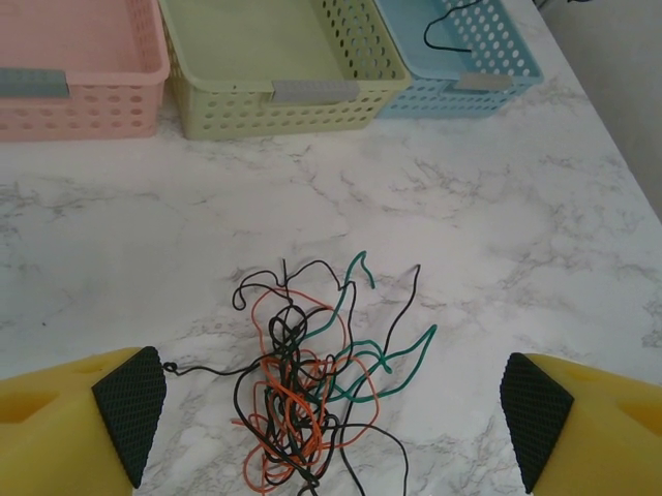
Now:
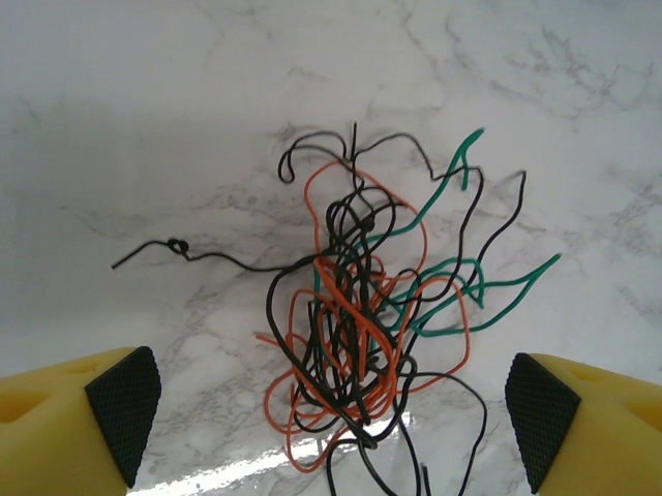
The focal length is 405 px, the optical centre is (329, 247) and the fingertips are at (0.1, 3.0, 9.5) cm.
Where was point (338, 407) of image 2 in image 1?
[289, 459]
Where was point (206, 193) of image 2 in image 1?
[186, 327]
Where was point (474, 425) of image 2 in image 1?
[413, 467]
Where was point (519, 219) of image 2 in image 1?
[421, 301]
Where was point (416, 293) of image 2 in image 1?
[332, 371]
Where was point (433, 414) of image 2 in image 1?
[378, 463]
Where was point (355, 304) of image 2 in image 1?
[293, 385]
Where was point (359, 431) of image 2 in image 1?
[306, 474]
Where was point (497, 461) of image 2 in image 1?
[436, 494]
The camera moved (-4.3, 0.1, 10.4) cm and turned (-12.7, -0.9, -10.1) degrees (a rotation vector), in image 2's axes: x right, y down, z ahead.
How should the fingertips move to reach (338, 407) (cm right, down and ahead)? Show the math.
In image 1: (289, 459)
Lens distortion: small
With the camera's turn undone = (289, 459) rotated by (12.7, 0.9, 10.1) degrees = (272, 347)
Shift in x = 272 - 338 = -66 px
Pixels from centre = 272 - 329 = -57 px
Depth = (focal length * move right - pixels from centre * move ahead) / shift = (405 * (-4.3) - (-57) * 10.4) / (-66) = (-1741.5 - (-592.8)) / (-66) = -1148.7 / (-66) = 17.4 cm
Right of the camera = (x - centre x) * depth / focal length = (338 - 329) * 17.4 / 405 = 0.4 cm
Down from the camera = (y - centre y) * depth / focal length = (407 - 247) * 17.4 / 405 = 6.9 cm
Offset = (right, down, depth) - fingertips = (0.4, 6.9, 17.4) - (0.1, 3.0, 9.5) = (0.3, 3.9, 7.9) cm
Between the fingers? no
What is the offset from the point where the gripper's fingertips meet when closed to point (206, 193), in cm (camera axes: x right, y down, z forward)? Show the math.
In image 1: (186, 327)
Lens distortion: small, but the parallax is too slight for a reliable depth
Estimated depth: about 20.3 cm
Right of the camera = (x - centre x) * depth / focal length = (206 - 329) * 20.3 / 405 = -6.2 cm
Down from the camera = (y - centre y) * depth / focal length = (193 - 247) * 20.3 / 405 = -2.7 cm
Offset = (right, down, depth) - fingertips = (-6.2, -2.7, 20.3) - (0.1, 3.0, 9.5) = (-6.3, -5.7, 10.8) cm
Between the fingers? no
